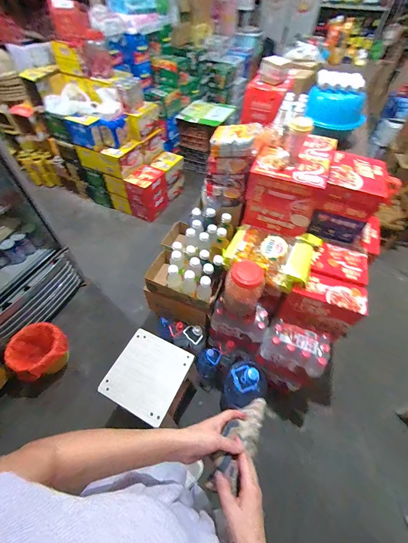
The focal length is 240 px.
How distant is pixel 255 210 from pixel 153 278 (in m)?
0.590

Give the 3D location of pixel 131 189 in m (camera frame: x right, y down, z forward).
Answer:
(-0.560, -0.639, 1.833)

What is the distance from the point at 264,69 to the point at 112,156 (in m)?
1.122

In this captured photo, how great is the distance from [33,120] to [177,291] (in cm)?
166.7

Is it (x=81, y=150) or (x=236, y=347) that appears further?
(x=81, y=150)

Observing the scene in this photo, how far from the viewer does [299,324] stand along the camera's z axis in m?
1.010

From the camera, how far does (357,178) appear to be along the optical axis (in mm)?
932

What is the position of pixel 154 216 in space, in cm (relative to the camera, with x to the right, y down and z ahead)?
(-43.3, -47.5, 205.1)

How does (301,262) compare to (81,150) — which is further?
(81,150)

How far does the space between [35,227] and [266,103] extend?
4.557 feet

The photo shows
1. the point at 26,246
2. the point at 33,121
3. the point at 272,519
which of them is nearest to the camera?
the point at 272,519

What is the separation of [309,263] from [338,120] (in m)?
0.793

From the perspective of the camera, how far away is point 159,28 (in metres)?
1.863

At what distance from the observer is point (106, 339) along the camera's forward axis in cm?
140.7

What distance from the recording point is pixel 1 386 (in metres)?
1.163

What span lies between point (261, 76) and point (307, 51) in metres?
0.805

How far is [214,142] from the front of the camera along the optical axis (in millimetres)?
942

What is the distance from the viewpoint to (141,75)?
1891 millimetres

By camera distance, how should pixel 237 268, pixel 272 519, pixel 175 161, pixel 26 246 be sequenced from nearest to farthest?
pixel 237 268 < pixel 272 519 < pixel 26 246 < pixel 175 161

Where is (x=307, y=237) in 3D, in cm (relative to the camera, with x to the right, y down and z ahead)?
(44.8, -14.5, 102.3)

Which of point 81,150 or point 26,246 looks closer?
point 26,246

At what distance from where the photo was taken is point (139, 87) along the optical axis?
1647 mm

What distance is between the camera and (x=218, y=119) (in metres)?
2.139
